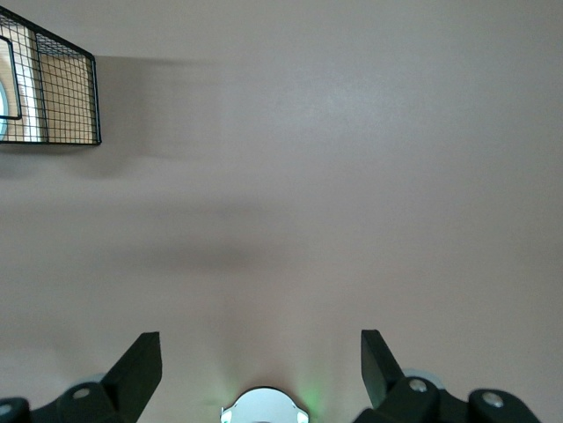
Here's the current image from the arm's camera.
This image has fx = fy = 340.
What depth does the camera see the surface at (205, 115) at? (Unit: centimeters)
about 62.4cm
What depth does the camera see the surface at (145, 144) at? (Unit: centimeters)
about 63.3cm
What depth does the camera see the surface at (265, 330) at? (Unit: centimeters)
about 70.5cm
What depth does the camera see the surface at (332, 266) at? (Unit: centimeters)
about 67.9cm
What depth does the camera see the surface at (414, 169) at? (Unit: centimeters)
about 64.3cm
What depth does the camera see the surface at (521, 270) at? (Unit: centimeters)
about 68.1cm
